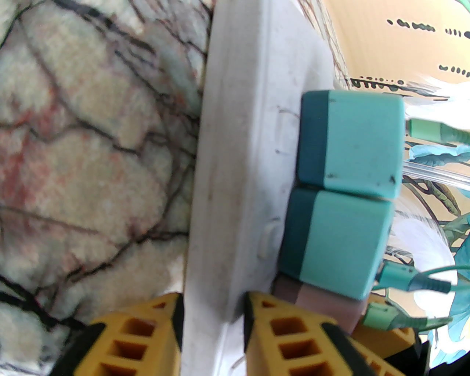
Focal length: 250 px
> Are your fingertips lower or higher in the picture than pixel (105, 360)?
The fingertips are higher in the picture.
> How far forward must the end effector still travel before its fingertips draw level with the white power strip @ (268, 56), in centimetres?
Approx. 2.2cm.
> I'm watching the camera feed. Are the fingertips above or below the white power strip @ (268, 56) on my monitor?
In the shot, the fingertips are below the white power strip @ (268, 56).
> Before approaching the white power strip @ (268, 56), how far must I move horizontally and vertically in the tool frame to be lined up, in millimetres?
It's 24mm right and 86mm up.
